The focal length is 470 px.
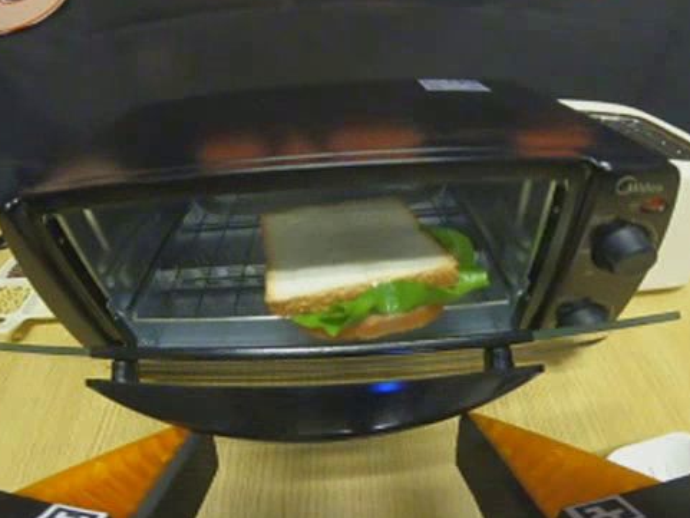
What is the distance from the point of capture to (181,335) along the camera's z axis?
1.054ft

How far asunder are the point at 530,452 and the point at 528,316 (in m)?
0.175

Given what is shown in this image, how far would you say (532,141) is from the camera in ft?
0.760

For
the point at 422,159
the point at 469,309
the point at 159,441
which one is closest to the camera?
the point at 159,441

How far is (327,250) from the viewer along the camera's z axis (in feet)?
0.989

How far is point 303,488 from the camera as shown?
10.12 inches

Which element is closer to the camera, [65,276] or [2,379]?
[65,276]

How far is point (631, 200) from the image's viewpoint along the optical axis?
0.704 feet

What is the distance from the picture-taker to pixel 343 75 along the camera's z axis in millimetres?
642

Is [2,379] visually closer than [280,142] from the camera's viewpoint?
No

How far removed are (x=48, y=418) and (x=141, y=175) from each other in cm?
25.4

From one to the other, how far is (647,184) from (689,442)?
0.614ft

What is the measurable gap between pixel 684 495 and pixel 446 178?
0.179 meters

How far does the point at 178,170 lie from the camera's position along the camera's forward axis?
0.713ft

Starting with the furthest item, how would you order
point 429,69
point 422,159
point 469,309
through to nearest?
point 429,69
point 469,309
point 422,159

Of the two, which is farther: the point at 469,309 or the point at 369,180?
the point at 469,309

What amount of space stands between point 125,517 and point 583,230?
0.242 m

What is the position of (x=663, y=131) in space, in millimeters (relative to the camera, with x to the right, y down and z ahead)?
(351, -163, 413)

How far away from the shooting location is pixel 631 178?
0.683 ft

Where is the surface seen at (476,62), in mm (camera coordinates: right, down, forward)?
(196, -333, 619)

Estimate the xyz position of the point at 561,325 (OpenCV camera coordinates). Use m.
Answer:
(0.138, 0.048, 0.274)

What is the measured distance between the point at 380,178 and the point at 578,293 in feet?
0.482

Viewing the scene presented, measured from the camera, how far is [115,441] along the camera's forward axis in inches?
11.30
